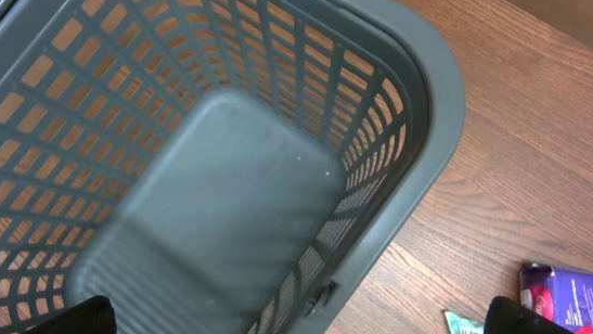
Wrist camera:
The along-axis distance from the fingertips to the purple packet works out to 219 millimetres.
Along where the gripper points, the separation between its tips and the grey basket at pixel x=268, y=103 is 394 millimetres.
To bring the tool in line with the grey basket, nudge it left.
